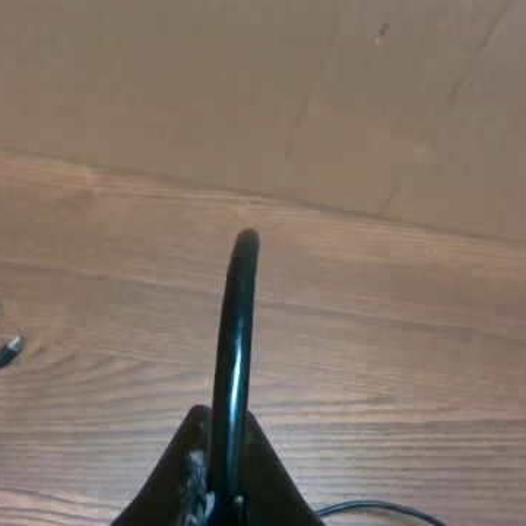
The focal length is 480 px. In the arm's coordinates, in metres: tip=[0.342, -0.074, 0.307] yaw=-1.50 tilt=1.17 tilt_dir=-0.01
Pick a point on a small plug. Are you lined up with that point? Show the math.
Small plug: at (3, 357)
Going straight down, the gripper lands at: (222, 432)
Gap right in the picture ≈ -0.139 m
Gap up in the picture ≈ 0.167 m
Picture right, in the arm's axes = (cos(yaw), sin(yaw)) = (cos(-1.50), sin(-1.50)) = (0.071, -0.997)
Picture up, in the arm's axes = (-sin(yaw), cos(yaw)) = (0.997, 0.071)
Move = gap right · picture right + gap up · picture up = -0.139 · (0.071, -0.997) + 0.167 · (0.997, 0.071) = (0.157, 0.150) m
Target = tip + move = (0.342, -0.074) + (0.157, 0.150) = (0.499, 0.076) m
Length of the move = √(0.157² + 0.150²) = 0.217 m
Lined up (within 0.02 m)? 0.217 ≥ 0.02, so no
